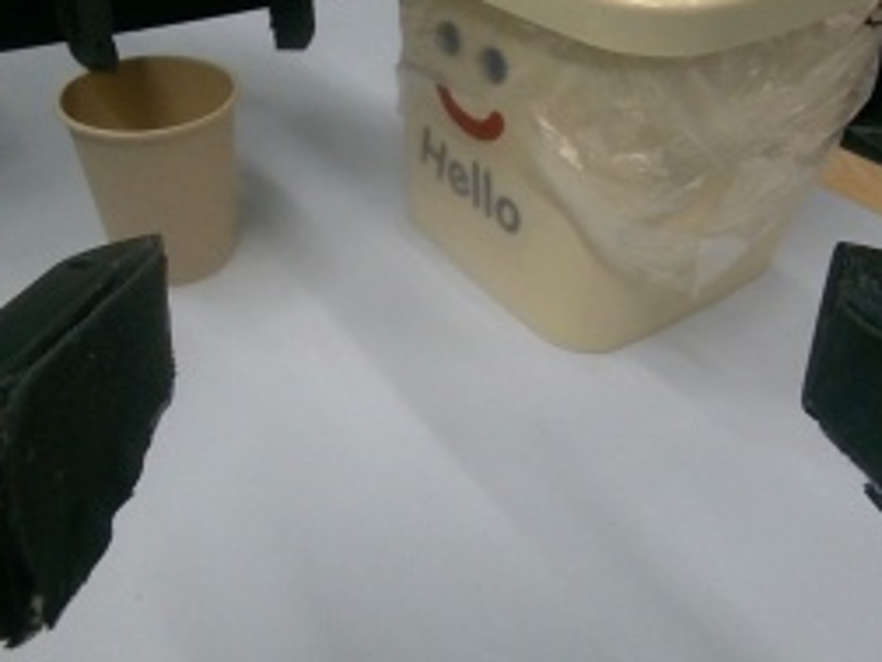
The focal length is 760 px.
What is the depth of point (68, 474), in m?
0.071
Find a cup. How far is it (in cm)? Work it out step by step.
Position in the image: (159, 169)
Edge pixels: (85, 171), (232, 171)
Apparent span = 232 − 85 = 147 px
Physical span ≈ 5.7 cm
Distance = focal length × physical span / apparent span = 760 × 5.7 / 147 = 29.5 cm
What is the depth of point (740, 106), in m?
0.254
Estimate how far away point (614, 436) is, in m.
0.277
